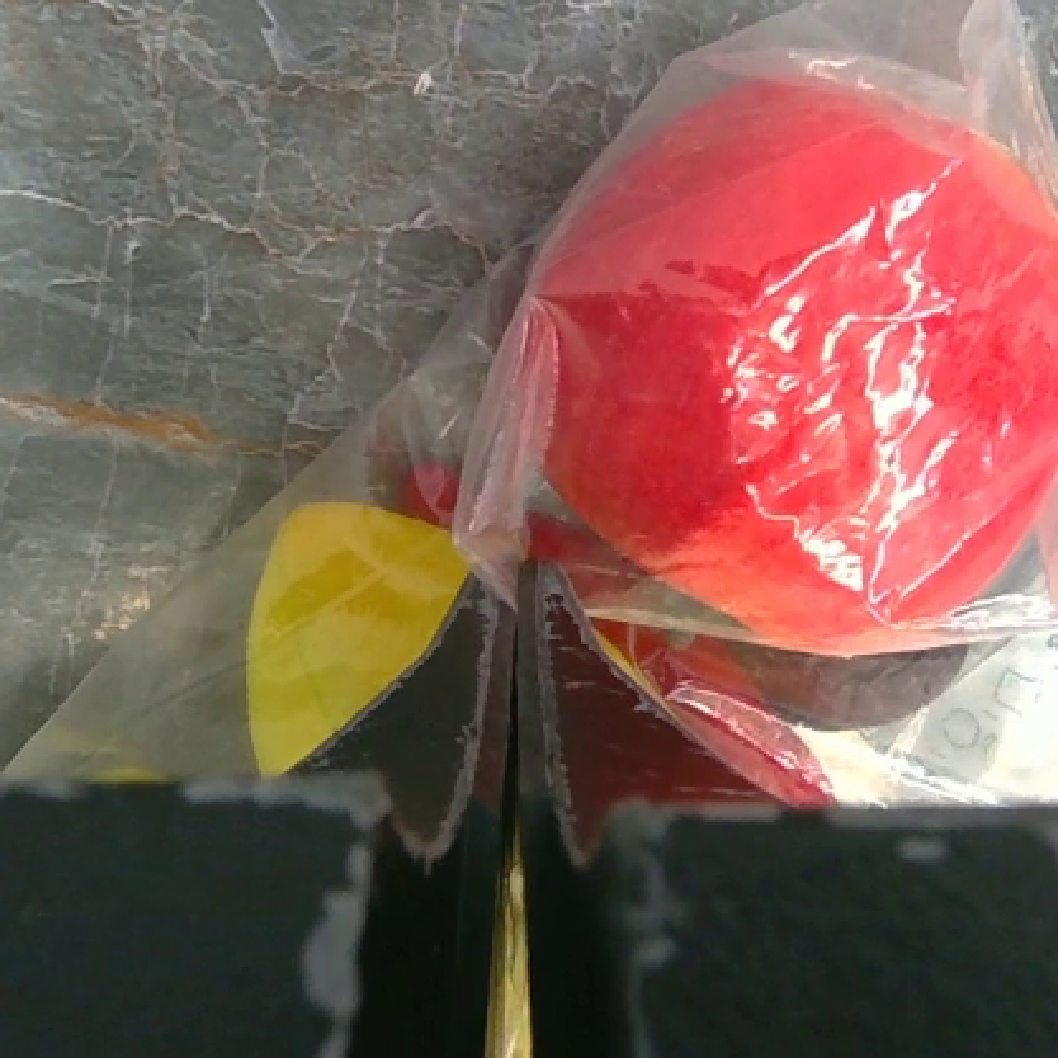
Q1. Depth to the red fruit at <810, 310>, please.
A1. Looks like 12.4 cm.

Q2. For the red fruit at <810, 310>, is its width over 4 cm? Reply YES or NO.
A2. YES.

